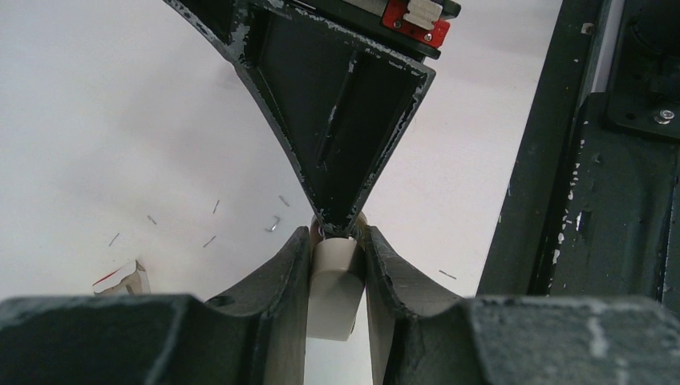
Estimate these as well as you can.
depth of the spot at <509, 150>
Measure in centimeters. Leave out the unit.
27.2
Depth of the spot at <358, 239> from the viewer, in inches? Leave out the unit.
5.8
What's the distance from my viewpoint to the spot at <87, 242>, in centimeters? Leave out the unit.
29.2
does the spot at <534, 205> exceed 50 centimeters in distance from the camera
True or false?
False.
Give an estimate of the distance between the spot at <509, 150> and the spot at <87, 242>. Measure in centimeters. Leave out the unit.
35.8
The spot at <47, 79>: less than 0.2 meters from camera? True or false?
False.
